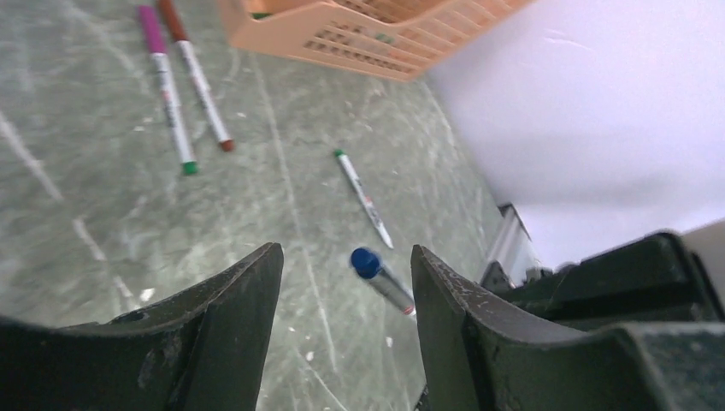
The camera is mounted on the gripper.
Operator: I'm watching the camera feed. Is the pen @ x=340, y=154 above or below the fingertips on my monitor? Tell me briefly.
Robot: The pen @ x=340, y=154 appears above the fingertips in the image.
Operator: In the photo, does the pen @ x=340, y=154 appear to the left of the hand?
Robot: yes
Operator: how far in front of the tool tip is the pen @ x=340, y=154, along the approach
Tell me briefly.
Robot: For the fingertips to be even with the pen @ x=340, y=154, the arm must advance 23.0 cm.
